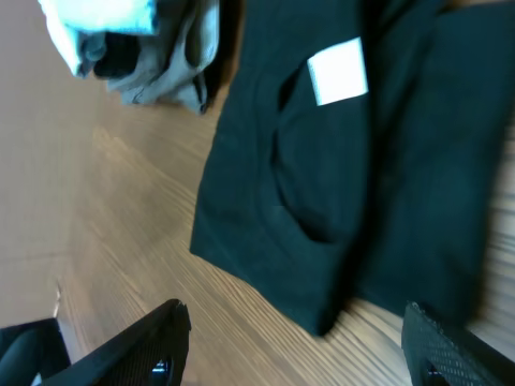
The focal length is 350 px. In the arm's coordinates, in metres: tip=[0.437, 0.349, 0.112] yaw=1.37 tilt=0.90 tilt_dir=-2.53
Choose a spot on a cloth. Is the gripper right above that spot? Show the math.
Cloth: pixel (344, 191)
Where the gripper would land: (440, 285)
Gap right in the picture ~ -0.036 m
Gap up in the picture ~ 0.047 m
Picture right, in the arm's axes = (cos(yaw), sin(yaw)) = (cos(1.37), sin(1.37)) = (0.199, 0.980)
Picture up, in the arm's axes = (-sin(yaw), cos(yaw)) = (-0.980, 0.199)
Move = gap right * picture right + gap up * picture up = -0.036 * (0.199, 0.980) + 0.047 * (-0.980, 0.199) = (-0.053, -0.026) m
Goal = tip + move = (0.437, 0.349) + (-0.053, -0.026) = (0.384, 0.323) m
Distance to move = sqrt((-0.053)**2 + (-0.026)**2) = 0.059 m
Lined up (within 0.02 m)? 0.059 >= 0.02, so no
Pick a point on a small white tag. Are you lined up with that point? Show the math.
Small white tag: pixel (335, 64)
Where the gripper would land: (440, 285)
Gap right in the picture ~ -0.037 m
Gap up in the picture ~ 0.115 m
Picture right, in the arm's axes = (cos(yaw), sin(yaw)) = (cos(1.37), sin(1.37)) = (0.199, 0.980)
Picture up, in the arm's axes = (-sin(yaw), cos(yaw)) = (-0.980, 0.199)
Move = gap right * picture right + gap up * picture up = -0.037 * (0.199, 0.980) + 0.115 * (-0.980, 0.199) = (-0.120, -0.013) m
Goal = tip + move = (0.437, 0.349) + (-0.120, -0.013) = (0.317, 0.336) m
Distance to move = sqrt((-0.120)**2 + (-0.013)**2) = 0.121 m
Lined up (within 0.02 m)? 0.121 >= 0.02, so no
